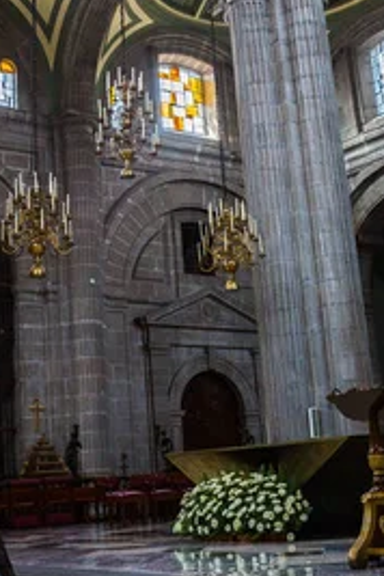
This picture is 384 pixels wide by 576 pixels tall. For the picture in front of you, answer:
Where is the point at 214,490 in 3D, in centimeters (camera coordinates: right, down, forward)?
(18, 170, 873)

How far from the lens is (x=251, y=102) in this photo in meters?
14.0

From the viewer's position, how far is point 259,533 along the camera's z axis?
8446 mm

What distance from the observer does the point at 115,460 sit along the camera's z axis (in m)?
19.2

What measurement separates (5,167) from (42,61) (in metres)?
2.48

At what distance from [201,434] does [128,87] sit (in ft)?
36.5

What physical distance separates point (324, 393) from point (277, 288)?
149cm

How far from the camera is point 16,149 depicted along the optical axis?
19505 mm

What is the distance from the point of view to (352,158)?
75.1 feet

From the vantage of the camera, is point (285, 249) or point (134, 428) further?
point (134, 428)

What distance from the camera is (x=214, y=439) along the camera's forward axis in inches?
859

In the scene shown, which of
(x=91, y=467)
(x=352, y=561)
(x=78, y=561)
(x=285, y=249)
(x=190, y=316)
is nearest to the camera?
(x=352, y=561)

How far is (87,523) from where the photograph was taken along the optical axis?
48.7 feet

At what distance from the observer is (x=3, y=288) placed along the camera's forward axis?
62.4 feet

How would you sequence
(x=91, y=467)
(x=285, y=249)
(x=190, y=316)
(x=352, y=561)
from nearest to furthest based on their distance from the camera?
(x=352, y=561) < (x=285, y=249) < (x=91, y=467) < (x=190, y=316)

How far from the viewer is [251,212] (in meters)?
13.8

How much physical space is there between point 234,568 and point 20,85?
15415 mm

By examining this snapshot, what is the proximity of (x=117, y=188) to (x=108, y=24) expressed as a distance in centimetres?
349

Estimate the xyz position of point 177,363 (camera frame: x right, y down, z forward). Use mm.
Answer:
(-306, 1548, 21101)

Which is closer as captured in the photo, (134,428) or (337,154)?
(337,154)

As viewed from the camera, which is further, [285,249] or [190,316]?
[190,316]

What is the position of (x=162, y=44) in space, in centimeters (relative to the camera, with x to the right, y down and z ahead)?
(-65, -558, 2225)

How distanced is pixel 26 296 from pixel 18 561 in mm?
11374
